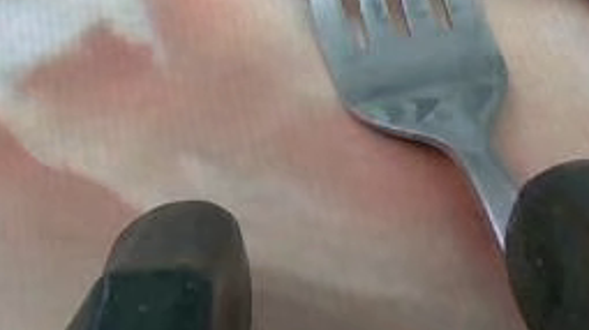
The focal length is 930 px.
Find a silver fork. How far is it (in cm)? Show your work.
Location: (426, 81)
Endpoints: (324, 53), (477, 0)
Size in the image = sqrt((477 - 324)^2 + (53 - 0)^2) = 162 px
Actual size: about 2.2 cm
Distance from the camera = focal length * actual size / size in the image = 930 * 2.2 / 162 = 12.6 cm
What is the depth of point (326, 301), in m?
0.110
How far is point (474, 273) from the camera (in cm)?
11.1
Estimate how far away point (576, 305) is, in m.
0.092
